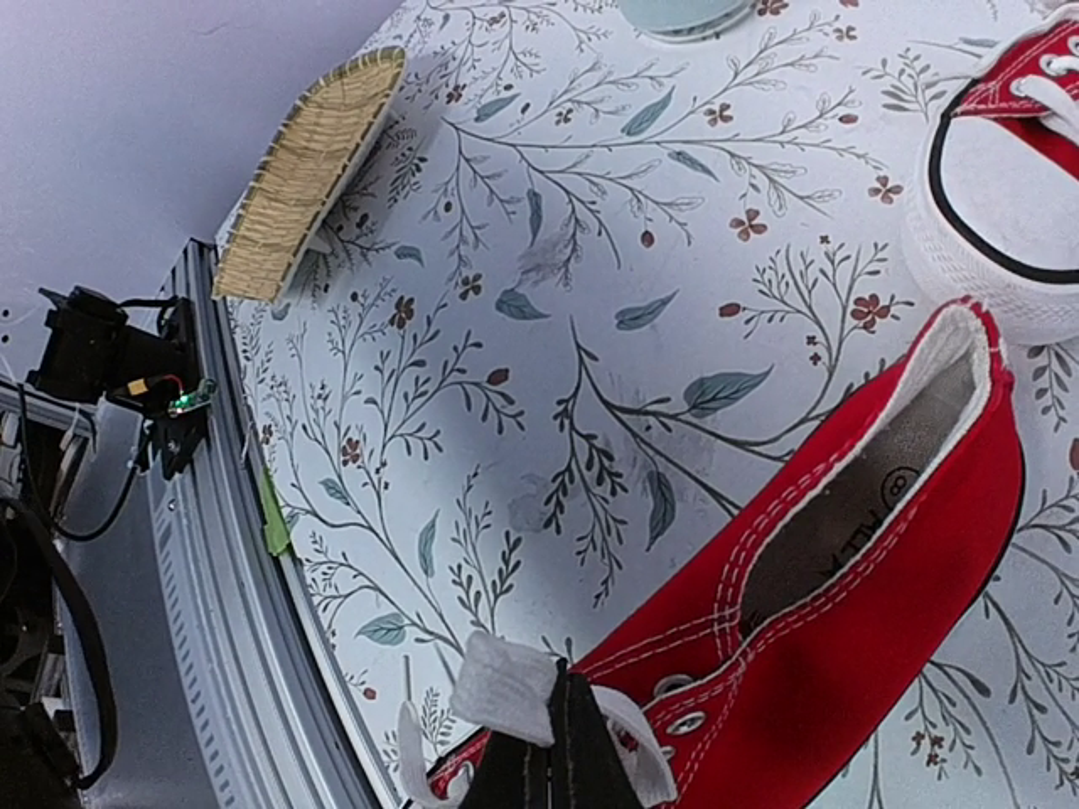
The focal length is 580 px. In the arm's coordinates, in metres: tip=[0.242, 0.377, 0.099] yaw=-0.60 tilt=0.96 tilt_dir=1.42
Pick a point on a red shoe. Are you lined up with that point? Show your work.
Red shoe: at (766, 661)
Where the gripper would land if it went straight down: (628, 676)
Gap right in the image: about 0.029 m
Gap up in the image: about 0.000 m
Image right, in the arm's axes = (cos(yaw), sin(yaw)) = (cos(-0.60), sin(-0.60)) = (0.825, -0.565)
Image up, in the arm's axes = (-sin(yaw), cos(yaw)) = (0.565, 0.825)
Move = gap right * image right + gap up * image up = 0.029 * (0.825, -0.565) + 0.000 * (0.565, 0.825) = (0.024, -0.016) m
Target = tip + move = (0.242, 0.377) + (0.024, -0.016) = (0.266, 0.361) m
Length of the move = sqrt(0.024^2 + (-0.016)^2) = 0.029 m
Lined up (within 0.02 m)? 0.029 >= 0.02, so no
